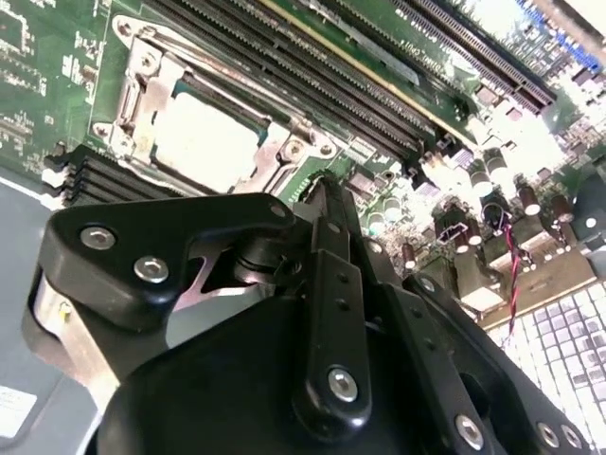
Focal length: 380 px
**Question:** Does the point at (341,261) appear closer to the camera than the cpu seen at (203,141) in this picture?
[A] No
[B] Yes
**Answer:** [B] Yes

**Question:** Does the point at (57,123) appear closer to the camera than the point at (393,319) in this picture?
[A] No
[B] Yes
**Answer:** [A] No

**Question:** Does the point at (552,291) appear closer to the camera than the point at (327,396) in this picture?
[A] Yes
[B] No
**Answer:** [B] No

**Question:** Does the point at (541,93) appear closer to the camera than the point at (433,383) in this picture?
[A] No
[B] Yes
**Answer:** [A] No

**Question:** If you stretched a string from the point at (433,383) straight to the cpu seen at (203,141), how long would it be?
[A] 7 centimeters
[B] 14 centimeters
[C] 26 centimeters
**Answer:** [B] 14 centimeters

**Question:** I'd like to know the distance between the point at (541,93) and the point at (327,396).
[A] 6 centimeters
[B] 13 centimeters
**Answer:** [B] 13 centimeters

